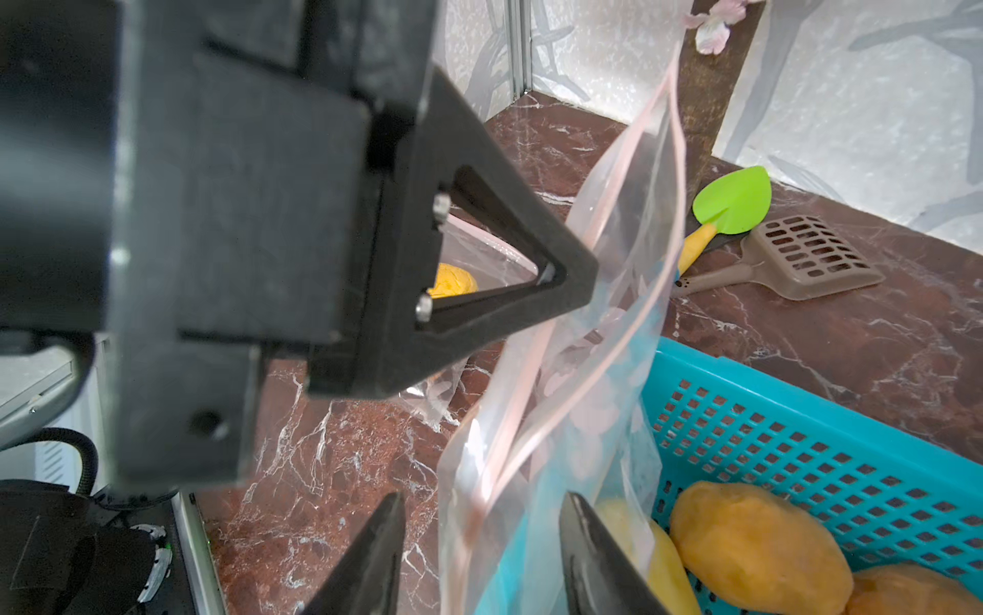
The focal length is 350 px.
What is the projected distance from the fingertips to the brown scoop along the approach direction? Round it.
Something like 27 cm.
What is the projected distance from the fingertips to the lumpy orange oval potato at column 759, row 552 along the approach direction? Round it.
Something like 6 cm.
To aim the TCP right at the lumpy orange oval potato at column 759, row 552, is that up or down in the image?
Shift down.
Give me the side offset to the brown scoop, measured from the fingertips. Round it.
Roughly 32 cm right.
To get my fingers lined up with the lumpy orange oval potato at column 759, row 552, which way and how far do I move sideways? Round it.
16 cm right or so.
